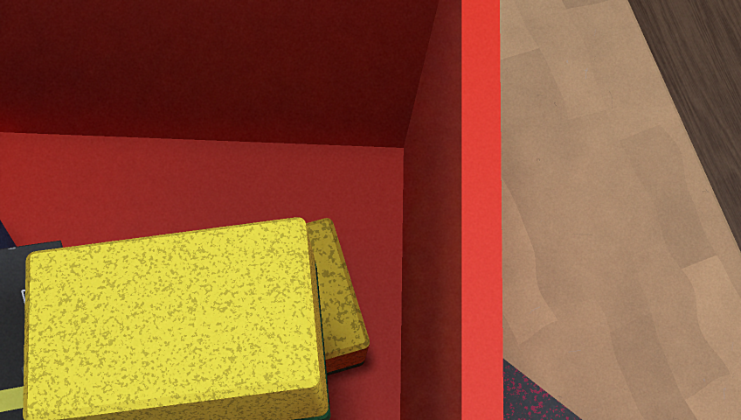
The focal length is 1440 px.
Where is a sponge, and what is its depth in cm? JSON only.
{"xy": [177, 327], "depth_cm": 43.7}
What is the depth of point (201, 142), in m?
0.645
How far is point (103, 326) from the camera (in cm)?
43.9
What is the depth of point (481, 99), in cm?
42.5
